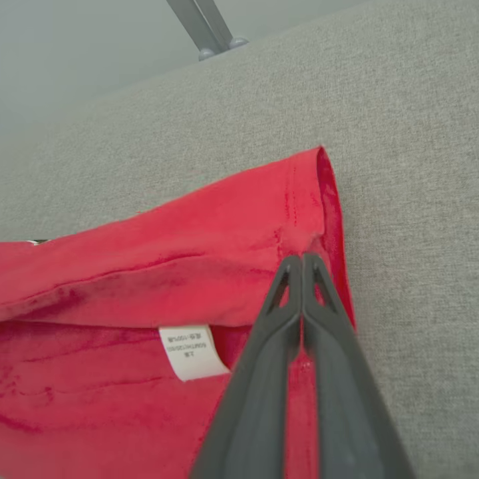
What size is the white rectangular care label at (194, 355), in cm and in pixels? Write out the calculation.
Actual size: about 2.6 cm
Endpoints: (183, 326), (203, 376)
Size in pixels = sqrt((203 - 183)^2 + (376 - 326)^2) = 54 px
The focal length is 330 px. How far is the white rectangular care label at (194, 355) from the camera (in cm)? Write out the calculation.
Depth = focal length * actual size / size in pixels = 330 * 2.6 / 54 = 15.9 cm
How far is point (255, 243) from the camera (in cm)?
14.2
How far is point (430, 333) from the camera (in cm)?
14.3
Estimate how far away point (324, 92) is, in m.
0.24
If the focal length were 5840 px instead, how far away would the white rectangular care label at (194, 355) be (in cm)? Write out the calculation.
Depth = focal length * actual size / size in pixels = 5840 * 2.6 / 54 = 281.2 cm
